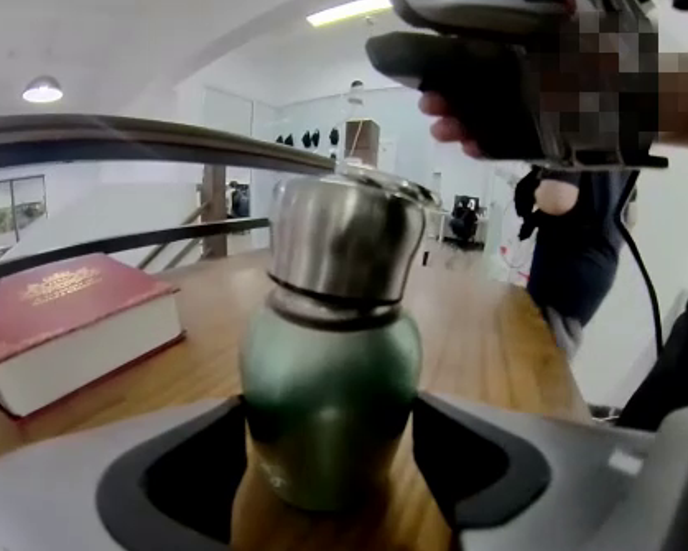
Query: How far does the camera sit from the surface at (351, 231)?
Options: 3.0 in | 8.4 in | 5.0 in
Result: 3.0 in
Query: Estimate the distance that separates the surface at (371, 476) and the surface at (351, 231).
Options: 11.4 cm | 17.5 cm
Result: 11.4 cm
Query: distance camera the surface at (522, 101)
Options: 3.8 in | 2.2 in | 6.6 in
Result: 3.8 in
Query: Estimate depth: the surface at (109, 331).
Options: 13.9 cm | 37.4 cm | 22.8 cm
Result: 13.9 cm
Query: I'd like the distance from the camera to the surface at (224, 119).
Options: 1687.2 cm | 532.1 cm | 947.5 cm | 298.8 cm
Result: 298.8 cm
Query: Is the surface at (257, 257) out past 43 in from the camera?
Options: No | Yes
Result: No
